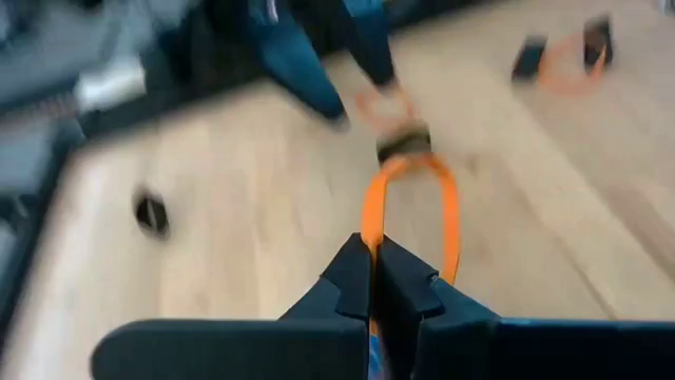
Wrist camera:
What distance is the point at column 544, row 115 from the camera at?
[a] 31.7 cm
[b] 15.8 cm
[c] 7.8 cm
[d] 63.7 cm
[a] 31.7 cm

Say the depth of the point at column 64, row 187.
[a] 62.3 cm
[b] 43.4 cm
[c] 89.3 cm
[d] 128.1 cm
[b] 43.4 cm

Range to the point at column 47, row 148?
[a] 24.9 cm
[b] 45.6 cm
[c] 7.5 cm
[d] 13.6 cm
[b] 45.6 cm

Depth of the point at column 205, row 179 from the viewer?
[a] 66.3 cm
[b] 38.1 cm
[b] 38.1 cm

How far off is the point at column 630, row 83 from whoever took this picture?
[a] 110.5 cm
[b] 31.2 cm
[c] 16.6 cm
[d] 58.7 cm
[b] 31.2 cm

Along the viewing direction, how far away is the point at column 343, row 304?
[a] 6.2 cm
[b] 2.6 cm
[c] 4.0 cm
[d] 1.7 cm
[a] 6.2 cm

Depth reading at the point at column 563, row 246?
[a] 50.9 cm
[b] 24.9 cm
[b] 24.9 cm

